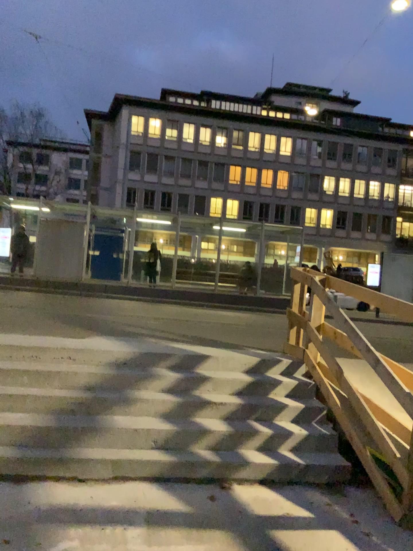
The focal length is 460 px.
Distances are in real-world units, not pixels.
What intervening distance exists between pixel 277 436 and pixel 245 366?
936 mm

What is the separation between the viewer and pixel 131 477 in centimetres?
351

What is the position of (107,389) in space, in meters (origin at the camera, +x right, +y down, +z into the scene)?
(-0.93, 1.13, 4.31)

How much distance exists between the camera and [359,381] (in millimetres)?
4156

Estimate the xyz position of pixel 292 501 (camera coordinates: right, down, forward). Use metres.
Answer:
(0.65, 1.74, 3.42)

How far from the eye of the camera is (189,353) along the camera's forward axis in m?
4.95

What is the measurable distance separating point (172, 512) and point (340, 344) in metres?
2.23

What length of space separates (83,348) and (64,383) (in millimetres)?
505

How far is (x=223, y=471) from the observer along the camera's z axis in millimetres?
3709

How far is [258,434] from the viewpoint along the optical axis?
4133 mm

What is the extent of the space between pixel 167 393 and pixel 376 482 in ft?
6.39

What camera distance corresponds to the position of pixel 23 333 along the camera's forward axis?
16.2 ft

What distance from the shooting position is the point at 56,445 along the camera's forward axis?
12.0 ft

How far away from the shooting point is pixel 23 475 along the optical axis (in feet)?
11.2

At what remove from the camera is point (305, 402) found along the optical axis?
15.0 feet

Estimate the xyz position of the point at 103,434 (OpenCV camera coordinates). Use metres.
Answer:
(-0.86, 1.39, 3.84)
